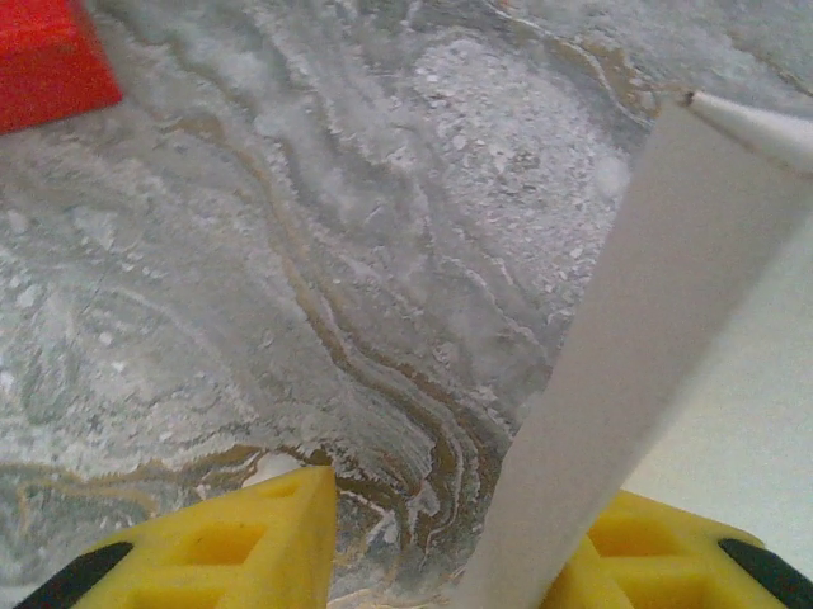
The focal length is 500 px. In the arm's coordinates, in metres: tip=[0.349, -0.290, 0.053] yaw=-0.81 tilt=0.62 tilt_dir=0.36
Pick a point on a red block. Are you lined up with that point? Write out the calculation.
Red block: pixel (46, 62)
Where the gripper would land, going straight down: (382, 458)
Gap right in the picture: about -0.071 m
Gap up in the picture: about 0.080 m
Picture right, in the arm's axes = (cos(yaw), sin(yaw)) = (cos(-0.81), sin(-0.81)) = (0.689, -0.724)
Picture up, in the arm's axes = (-sin(yaw), cos(yaw)) = (0.724, 0.689)
Move = gap right * picture right + gap up * picture up = -0.071 * (0.689, -0.724) + 0.080 * (0.724, 0.689) = (0.009, 0.107) m
New position = tip + move = (0.349, -0.290) + (0.009, 0.107) = (0.358, -0.183) m
Length of the move = sqrt(0.009^2 + 0.107^2) = 0.107 m
Lined up (within 0.02 m)? 0.107 >= 0.02, so no
